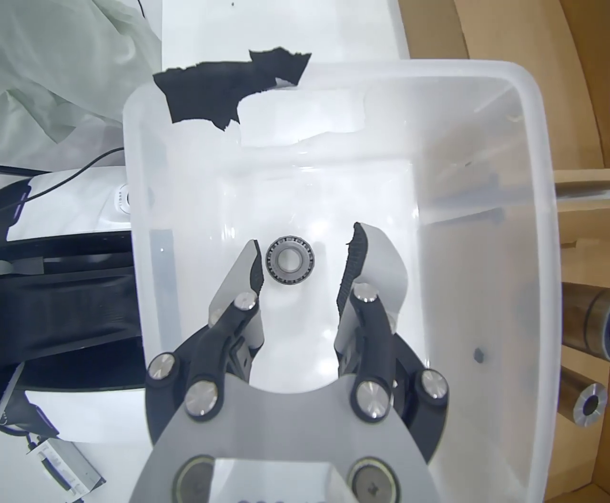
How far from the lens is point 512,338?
0.116 metres

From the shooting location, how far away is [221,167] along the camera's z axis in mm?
193

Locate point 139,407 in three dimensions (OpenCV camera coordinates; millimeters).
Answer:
(-306, 323, 413)

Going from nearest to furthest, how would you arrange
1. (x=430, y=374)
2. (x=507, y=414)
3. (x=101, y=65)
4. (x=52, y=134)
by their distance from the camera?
1. (x=430, y=374)
2. (x=507, y=414)
3. (x=101, y=65)
4. (x=52, y=134)

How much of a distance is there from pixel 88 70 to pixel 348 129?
0.378 meters

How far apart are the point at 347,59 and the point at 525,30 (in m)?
0.190

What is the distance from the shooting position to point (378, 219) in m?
0.193

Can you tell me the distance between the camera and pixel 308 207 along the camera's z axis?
194mm

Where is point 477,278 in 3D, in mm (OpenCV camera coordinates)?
(115, 25, 141)

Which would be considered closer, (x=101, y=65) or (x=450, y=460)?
(x=450, y=460)

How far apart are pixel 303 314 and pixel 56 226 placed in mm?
517

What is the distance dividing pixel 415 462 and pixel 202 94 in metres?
0.147

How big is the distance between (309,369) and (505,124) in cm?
21.4

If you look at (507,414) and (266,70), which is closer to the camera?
(266,70)

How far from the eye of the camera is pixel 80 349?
1.462 feet

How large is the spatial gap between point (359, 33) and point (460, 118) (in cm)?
13.5

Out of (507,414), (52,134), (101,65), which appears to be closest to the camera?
(507,414)

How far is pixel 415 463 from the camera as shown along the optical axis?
4.6 centimetres

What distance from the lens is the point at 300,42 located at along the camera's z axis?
0.644 feet

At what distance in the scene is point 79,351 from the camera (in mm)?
445

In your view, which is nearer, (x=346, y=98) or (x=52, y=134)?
(x=346, y=98)

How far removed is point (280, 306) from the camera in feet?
0.629

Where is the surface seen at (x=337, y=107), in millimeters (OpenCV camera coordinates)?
(34, -115, 195)
